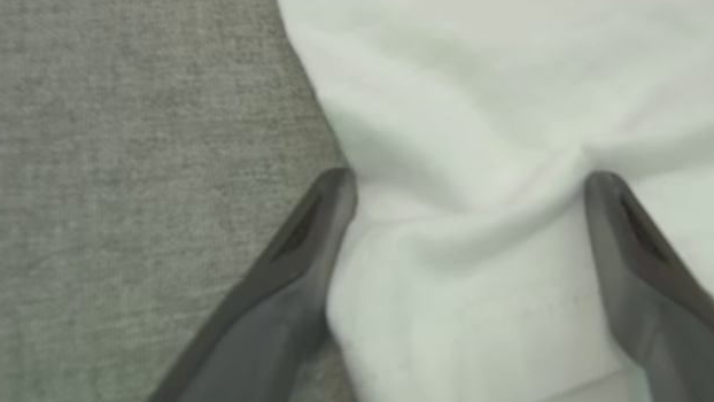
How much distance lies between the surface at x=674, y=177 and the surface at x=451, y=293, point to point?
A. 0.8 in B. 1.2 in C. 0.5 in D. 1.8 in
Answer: D. 1.8 in
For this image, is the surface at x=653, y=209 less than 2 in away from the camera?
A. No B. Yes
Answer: A. No
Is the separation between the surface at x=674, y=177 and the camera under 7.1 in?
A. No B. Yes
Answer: B. Yes
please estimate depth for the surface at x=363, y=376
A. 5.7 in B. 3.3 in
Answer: B. 3.3 in
